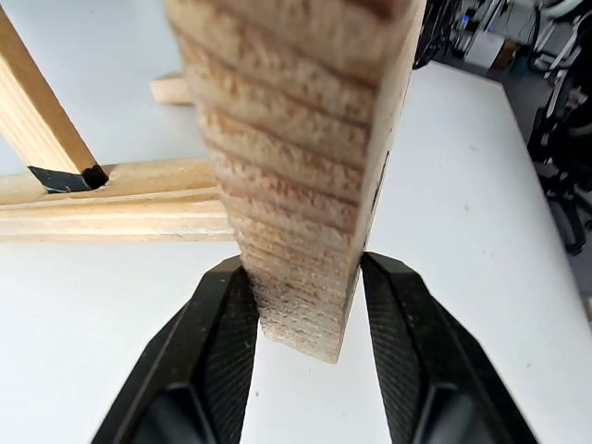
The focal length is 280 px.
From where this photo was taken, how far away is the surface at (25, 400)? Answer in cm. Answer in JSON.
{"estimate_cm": 11.6}
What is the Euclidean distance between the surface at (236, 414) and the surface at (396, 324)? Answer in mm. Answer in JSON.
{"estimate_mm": 44}
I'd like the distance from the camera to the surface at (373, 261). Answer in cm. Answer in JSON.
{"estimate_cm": 8.2}
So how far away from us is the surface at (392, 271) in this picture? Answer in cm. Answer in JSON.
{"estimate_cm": 7.4}
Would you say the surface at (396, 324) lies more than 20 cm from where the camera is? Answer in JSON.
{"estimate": false}
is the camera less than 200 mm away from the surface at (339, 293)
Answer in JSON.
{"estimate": true}
